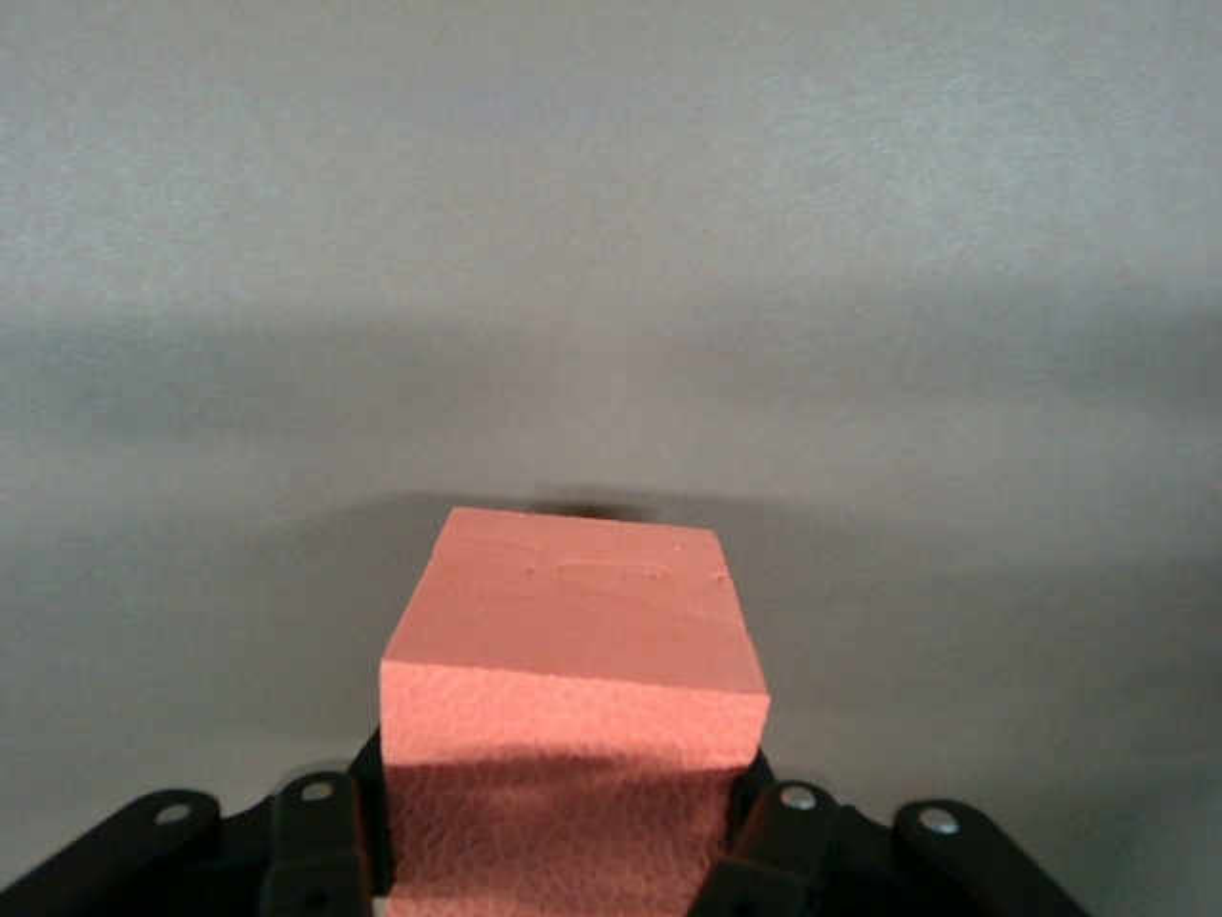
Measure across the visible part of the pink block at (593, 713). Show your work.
Real span ≈ 5.9 cm
Opposite edges: (382, 713), (764, 713)
Span in pixels = 764 - 382 = 382 px
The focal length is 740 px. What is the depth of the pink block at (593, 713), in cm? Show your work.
Depth = focal length * real span / span in pixels = 740 * 5.9 / 382 = 11.4 cm
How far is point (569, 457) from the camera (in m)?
0.197
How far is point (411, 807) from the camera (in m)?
0.118
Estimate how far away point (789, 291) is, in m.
0.187
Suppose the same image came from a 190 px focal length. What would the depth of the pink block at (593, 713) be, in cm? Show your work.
Depth = focal length * real span / span in pixels = 190 * 5.9 / 382 = 2.9 cm
